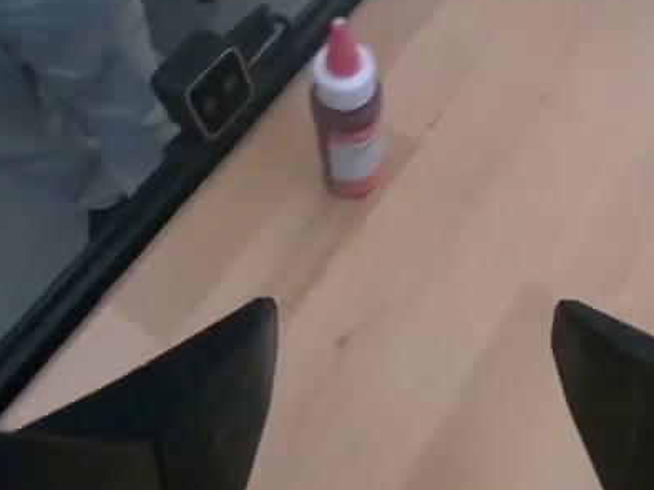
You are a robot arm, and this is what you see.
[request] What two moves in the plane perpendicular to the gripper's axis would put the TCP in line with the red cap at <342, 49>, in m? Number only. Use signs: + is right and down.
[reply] [-0.021, -0.053]
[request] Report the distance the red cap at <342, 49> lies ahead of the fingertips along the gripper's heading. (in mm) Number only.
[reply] 141
